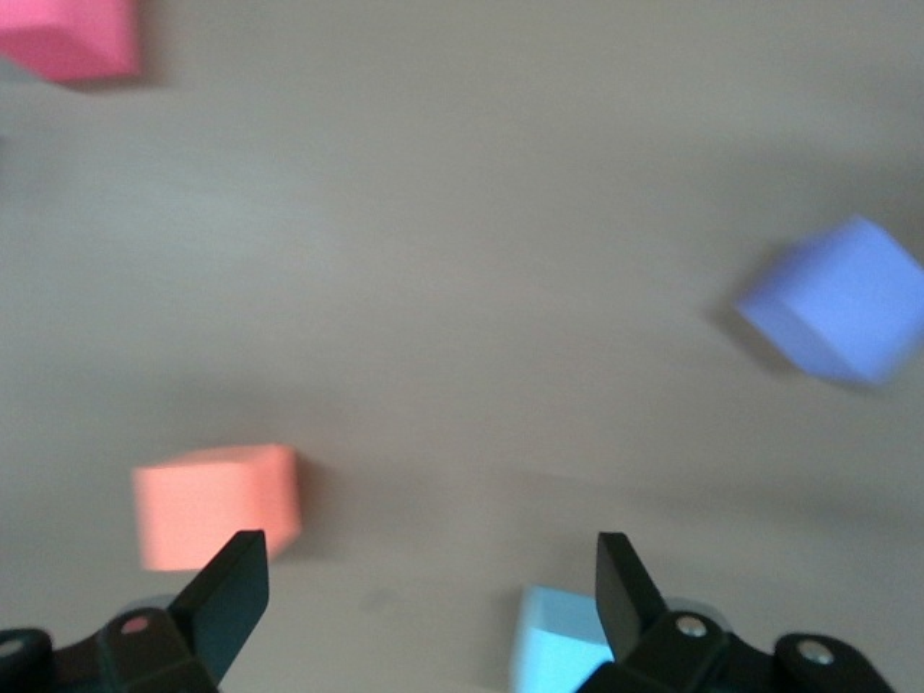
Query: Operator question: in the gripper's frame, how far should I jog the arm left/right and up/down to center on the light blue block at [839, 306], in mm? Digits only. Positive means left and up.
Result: [-204, 75]
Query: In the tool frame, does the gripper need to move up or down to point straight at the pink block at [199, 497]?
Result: down
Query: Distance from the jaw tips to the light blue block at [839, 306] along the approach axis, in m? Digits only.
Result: 0.132
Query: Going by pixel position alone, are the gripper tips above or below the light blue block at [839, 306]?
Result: below
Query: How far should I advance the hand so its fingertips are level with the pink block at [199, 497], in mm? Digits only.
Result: 148
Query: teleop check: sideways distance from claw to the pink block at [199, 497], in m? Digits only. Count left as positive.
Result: 0.141
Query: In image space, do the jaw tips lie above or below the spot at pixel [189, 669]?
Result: above
